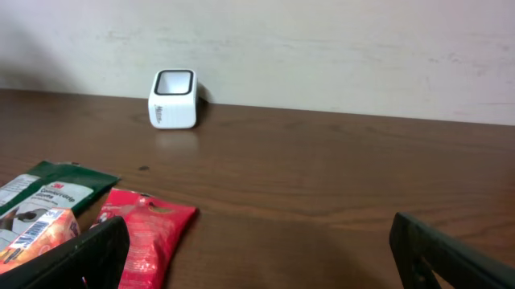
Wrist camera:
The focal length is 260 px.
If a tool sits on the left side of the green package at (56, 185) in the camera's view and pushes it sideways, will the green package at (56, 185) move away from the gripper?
No
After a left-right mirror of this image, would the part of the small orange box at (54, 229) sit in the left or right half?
Right
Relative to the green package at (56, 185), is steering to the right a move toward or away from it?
Away from
